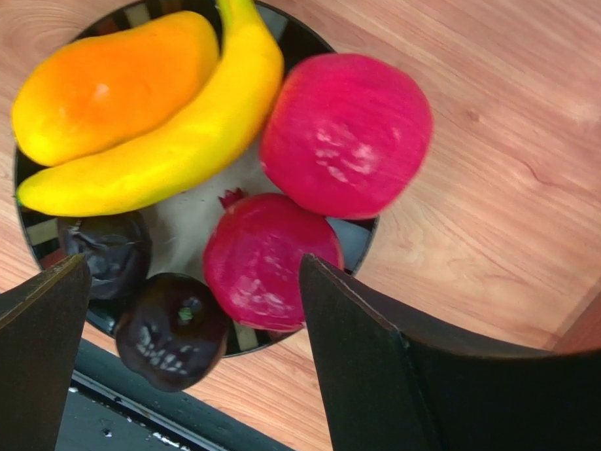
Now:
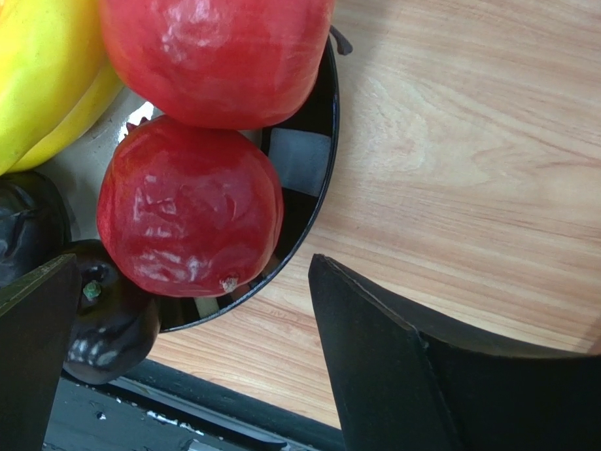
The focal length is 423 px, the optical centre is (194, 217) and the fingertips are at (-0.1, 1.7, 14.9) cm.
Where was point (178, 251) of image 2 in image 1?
[277, 293]
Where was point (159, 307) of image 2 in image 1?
[228, 338]
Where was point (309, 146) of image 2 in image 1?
[353, 234]
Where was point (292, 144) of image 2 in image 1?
[342, 231]
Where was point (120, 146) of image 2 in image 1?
[236, 208]
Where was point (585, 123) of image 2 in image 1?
[516, 253]
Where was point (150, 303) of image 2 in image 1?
[225, 332]
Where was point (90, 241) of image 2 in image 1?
[178, 275]
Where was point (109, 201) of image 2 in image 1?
[228, 248]
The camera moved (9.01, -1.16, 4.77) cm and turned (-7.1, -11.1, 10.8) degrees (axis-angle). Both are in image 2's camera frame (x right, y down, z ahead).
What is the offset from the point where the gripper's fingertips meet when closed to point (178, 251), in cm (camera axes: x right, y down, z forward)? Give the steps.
In image 1: (277, 293)
Lens distortion: small
Without the rotation = (277, 293) rotated by (7.1, 11.1, -10.8) degrees = (373, 217)
Shift in x = 373 − 178 = 195 px
Pixels from centre = 373 − 194 = 179 px
Depth = (focal length × move right − pixels from centre × move ahead) ÷ shift = (423 × 9.01 − 179 × 4.77) ÷ 195 = (3811.23 − 853.83) ÷ 195 = 2957.4 ÷ 195 = 15.2 cm
Right of the camera = (x − centre x) × depth ÷ focal length = (178 − 194) × 15.2 ÷ 423 = -0.6 cm
Down from the camera = (y − centre y) × depth ÷ focal length = (251 − 217) × 15.2 ÷ 423 = 1.2 cm
Offset = (right, down, depth) − fingertips = (-0.6, 1.2, 15.2) − (-0.1, 1.7, 14.9) = (-0.5, -0.5, 0.3) cm
Between the fingers? maybe
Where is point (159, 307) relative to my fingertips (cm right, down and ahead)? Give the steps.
In image 1: (228, 338)
Lens distortion: small
Without the rotation = (228, 338) rotated by (7.1, 11.1, -10.8) degrees = (328, 270)
Shift in x = 328 − 159 = 169 px
Pixels from centre = 328 − 194 = 134 px
Depth = (focal length × move right − pixels from centre × move ahead) ÷ shift = (423 × 9.01 − 134 × 4.77) ÷ 169 = (3811.23 − 639.18) ÷ 169 = 3172.05 ÷ 169 = 18.8 cm
Right of the camera = (x − centre x) × depth ÷ focal length = (159 − 194) × 18.8 ÷ 423 = -1.6 cm
Down from the camera = (y − centre y) × depth ÷ focal length = (307 − 217) × 18.8 ÷ 423 = 4.0 cm
Offset = (right, down, depth) − fingertips = (-1.6, 4.0, 18.8) − (-0.1, 1.7, 14.9) = (-1.5, 2.3, 3.9) cm
Between the fingers? no
